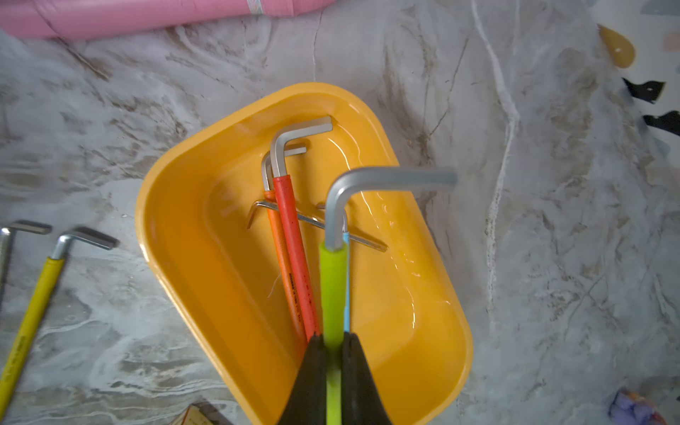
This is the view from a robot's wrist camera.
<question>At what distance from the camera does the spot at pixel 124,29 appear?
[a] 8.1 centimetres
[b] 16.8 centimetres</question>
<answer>[b] 16.8 centimetres</answer>
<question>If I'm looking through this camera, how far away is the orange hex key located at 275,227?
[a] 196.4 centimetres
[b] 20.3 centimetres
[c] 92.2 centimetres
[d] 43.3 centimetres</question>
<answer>[b] 20.3 centimetres</answer>
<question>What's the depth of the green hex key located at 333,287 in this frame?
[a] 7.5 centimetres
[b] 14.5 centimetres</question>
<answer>[a] 7.5 centimetres</answer>
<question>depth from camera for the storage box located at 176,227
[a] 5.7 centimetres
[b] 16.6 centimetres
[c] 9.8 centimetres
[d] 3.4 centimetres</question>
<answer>[b] 16.6 centimetres</answer>
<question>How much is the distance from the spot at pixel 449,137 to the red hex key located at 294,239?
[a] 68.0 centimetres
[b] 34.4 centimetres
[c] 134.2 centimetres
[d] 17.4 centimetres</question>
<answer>[d] 17.4 centimetres</answer>
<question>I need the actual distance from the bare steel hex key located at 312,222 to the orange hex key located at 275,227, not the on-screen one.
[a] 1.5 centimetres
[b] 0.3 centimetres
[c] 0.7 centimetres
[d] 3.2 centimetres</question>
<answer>[d] 3.2 centimetres</answer>
